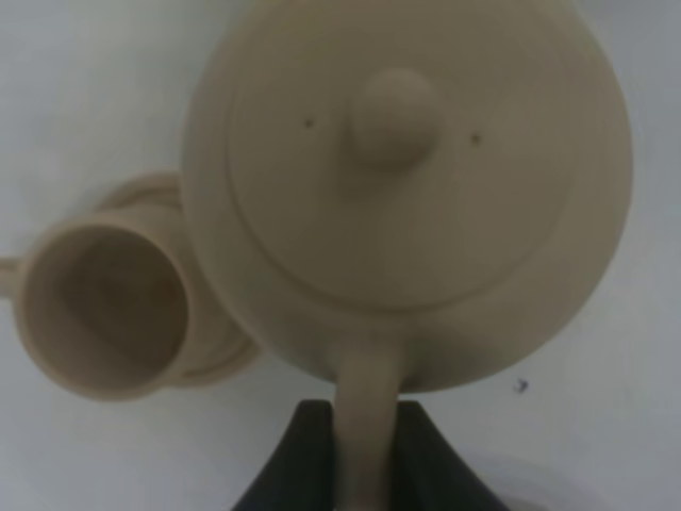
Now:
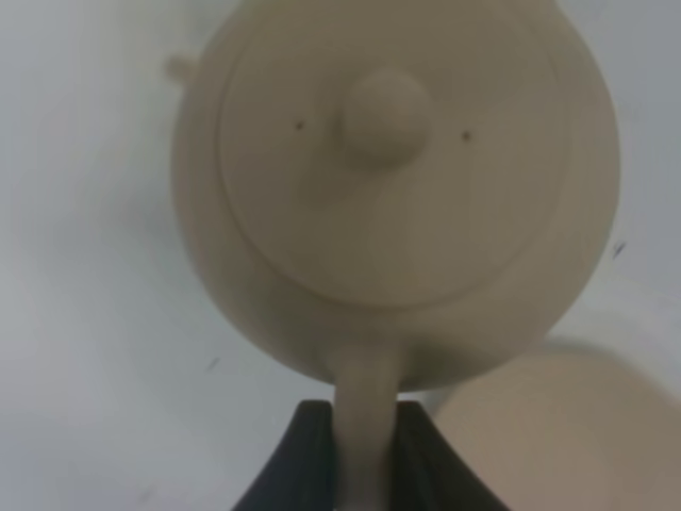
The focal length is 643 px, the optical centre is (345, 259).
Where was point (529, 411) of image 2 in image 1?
out of view
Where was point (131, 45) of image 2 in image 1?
out of view
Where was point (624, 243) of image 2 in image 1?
[528, 379]
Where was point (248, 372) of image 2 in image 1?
out of view
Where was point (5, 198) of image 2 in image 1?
out of view
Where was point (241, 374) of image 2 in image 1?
out of view
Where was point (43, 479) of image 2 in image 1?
out of view
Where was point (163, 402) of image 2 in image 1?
out of view
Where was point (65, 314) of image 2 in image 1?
out of view
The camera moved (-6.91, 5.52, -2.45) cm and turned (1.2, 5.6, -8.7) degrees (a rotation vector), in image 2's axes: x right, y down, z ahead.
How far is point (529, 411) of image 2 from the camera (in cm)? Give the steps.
In image 1: out of view, so can't triangulate
Estimated depth ≈ 24.8 cm
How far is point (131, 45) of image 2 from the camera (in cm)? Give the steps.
In image 1: out of view, so can't triangulate
Estimated depth ≈ 23.7 cm
